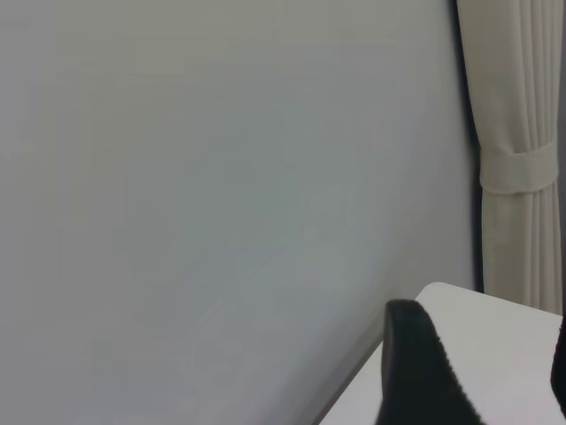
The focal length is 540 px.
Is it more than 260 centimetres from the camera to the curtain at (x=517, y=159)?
No

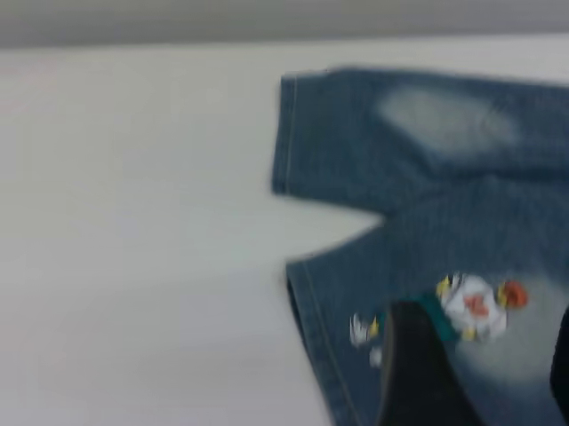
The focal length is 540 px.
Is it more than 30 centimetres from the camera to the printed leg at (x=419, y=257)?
Yes

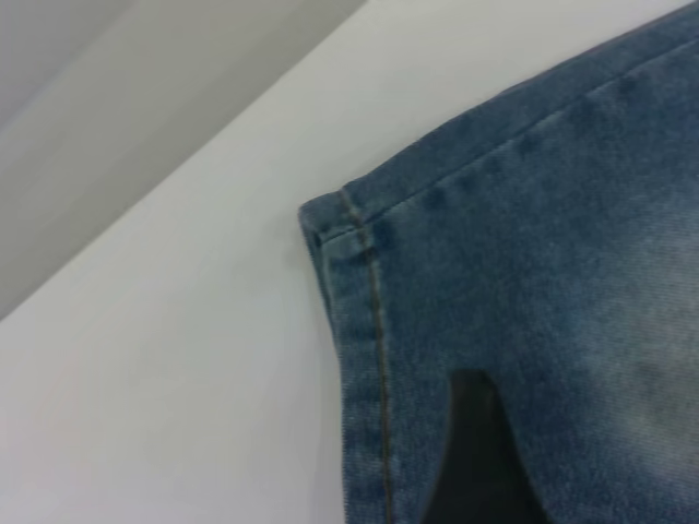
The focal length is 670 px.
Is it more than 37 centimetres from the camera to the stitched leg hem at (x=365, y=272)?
No

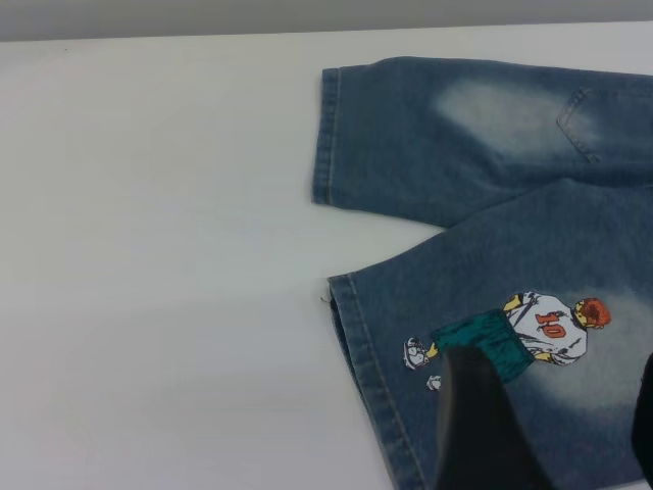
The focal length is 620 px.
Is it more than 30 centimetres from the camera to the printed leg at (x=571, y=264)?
Yes

